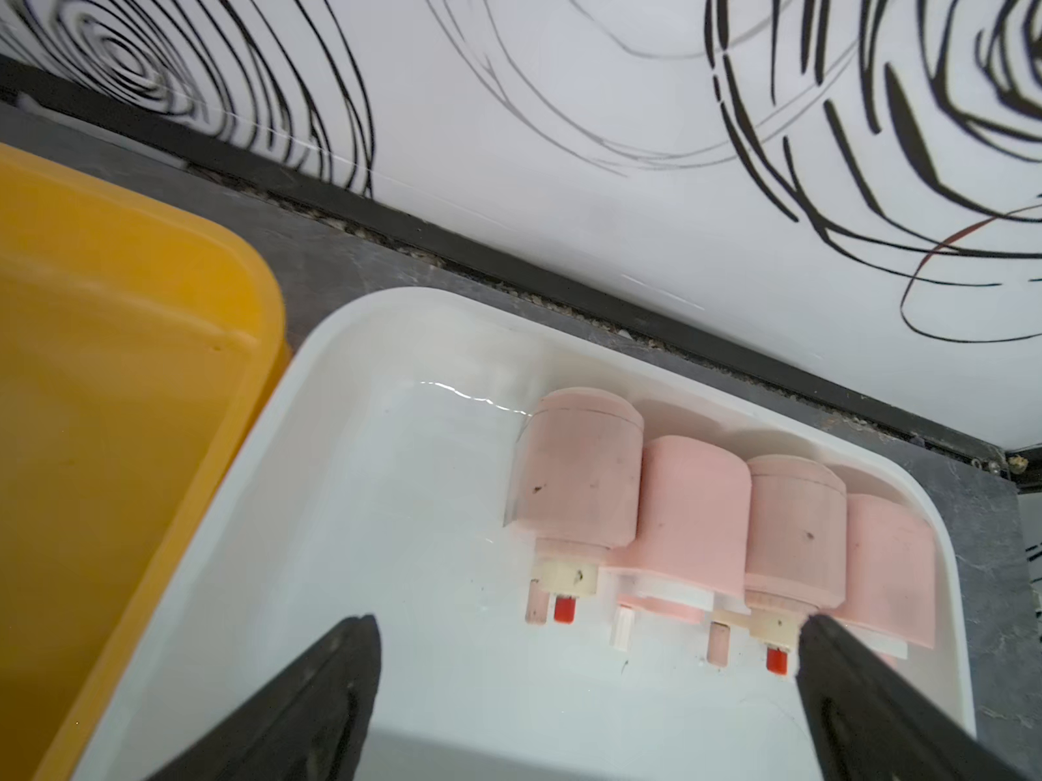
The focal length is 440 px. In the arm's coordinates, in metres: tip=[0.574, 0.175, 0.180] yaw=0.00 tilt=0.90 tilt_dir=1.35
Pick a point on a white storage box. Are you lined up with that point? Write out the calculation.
White storage box: pixel (355, 474)
Where the gripper would land if lowered vertically: (512, 608)
Offset right in the image ~ -0.087 m
Offset up in the image ~ 0.059 m
Image right, in the arm's axes = (cos(yaw), sin(yaw)) = (cos(0.00), sin(0.00)) = (1.000, 0.000)
Image up, in the arm's axes = (-sin(yaw), cos(yaw)) = (0.000, 1.000)
Move = offset right * image right + offset up * image up = -0.087 * (1.000, 0.000) + 0.059 * (0.000, 1.000) = (-0.087, 0.059) m
New position = tip + move = (0.574, 0.175) + (-0.087, 0.059) = (0.487, 0.234) m
Distance to move = sqrt((-0.087)**2 + 0.059**2) = 0.105 m
Lined up (within 0.02 m)? 0.105 >= 0.02, so no
